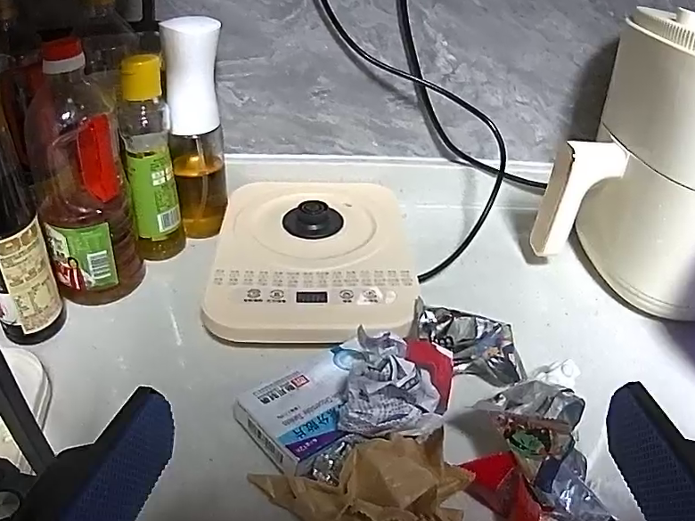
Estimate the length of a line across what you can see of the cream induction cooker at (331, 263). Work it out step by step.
Physical span ≈ 17.0 cm
Opposite edges: (214, 263), (412, 263)
Span in the image = 412 - 214 = 198 px
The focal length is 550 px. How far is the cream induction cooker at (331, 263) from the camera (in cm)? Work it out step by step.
Depth = focal length · physical span / span in the image = 550 · 17.0 / 198 = 47.2 cm
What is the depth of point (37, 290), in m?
0.361
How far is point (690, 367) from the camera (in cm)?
41.5
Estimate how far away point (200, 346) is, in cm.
40.3
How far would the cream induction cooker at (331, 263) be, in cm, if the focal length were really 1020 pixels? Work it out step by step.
Depth = focal length · physical span / span in the image = 1020 · 17.0 / 198 = 87.6 cm
